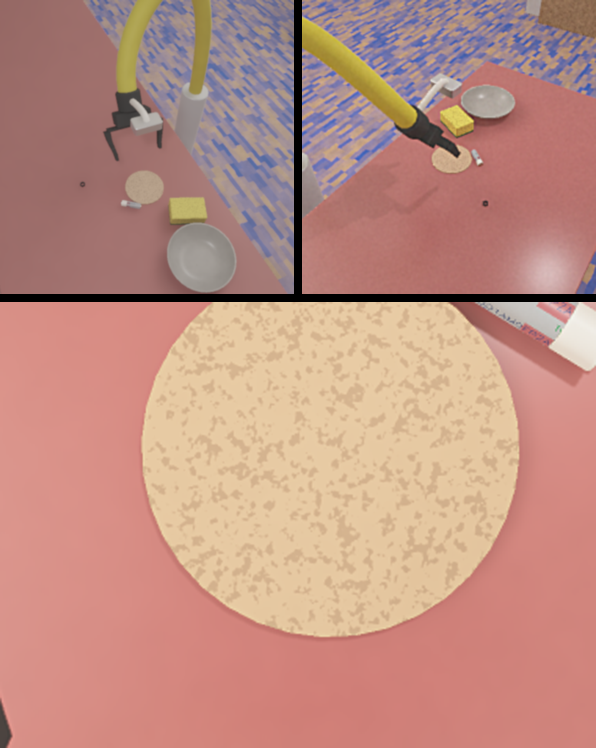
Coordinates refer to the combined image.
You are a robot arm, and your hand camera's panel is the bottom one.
Could you estimate how far the coaster at pixel (x=329, y=448) is from the camera? Give it in centimetres. Digits only.
=> 22.1
Could you estimate how far the point at (x=478, y=624) is from the camera? Give it in centimetres. Digits only.
=> 22.4
Could you estimate how far the point at (x=527, y=658) is from the camera? Give it in centimetres. Digits only.
=> 22.4
Could you estimate how far the point at (x=76, y=354) is from the camera? Give it in centimetres. Digits only.
=> 22.8
Could you estimate how far the point at (x=587, y=713) is from the camera? Give it in centimetres. Digits only.
=> 22.3
Could you estimate how far the point at (x=559, y=662) is from the camera? Give it in centimetres. Digits only.
=> 22.3
Find the depth of the point at (x=491, y=608). Give it in centimetres. Digits only.
=> 22.4
